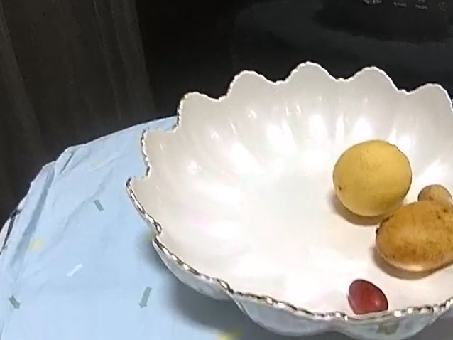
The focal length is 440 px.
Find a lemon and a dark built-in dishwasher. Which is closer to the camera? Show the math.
Lemon: at (370, 178), depth ≈ 28.6 cm
Dark built-in dishwasher: at (341, 24), depth ≈ 51.6 cm
Depths: 28.6 < 51.6
Closer: lemon
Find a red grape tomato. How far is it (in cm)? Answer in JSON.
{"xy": [366, 296], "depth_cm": 24.4}
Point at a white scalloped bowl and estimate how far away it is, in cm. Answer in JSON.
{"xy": [234, 180], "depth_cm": 35.0}
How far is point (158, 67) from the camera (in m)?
0.66
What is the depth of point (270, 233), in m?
0.31
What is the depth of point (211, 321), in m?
0.26
